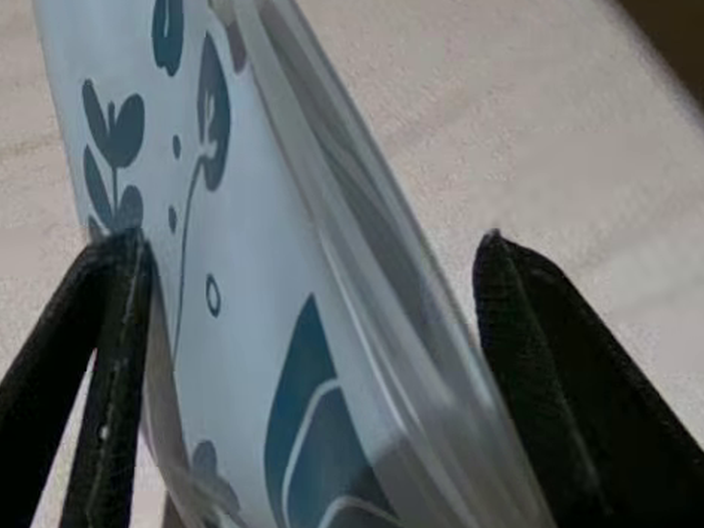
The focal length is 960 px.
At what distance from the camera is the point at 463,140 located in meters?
0.18

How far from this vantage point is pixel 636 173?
172 mm

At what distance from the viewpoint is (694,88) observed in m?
0.18

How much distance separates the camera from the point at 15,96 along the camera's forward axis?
18.7 centimetres

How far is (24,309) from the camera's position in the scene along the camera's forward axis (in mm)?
167

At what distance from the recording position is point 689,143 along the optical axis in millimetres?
174

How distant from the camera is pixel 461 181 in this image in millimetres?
174

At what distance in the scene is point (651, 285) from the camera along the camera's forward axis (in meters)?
0.16

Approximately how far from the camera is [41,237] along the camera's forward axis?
0.568 ft
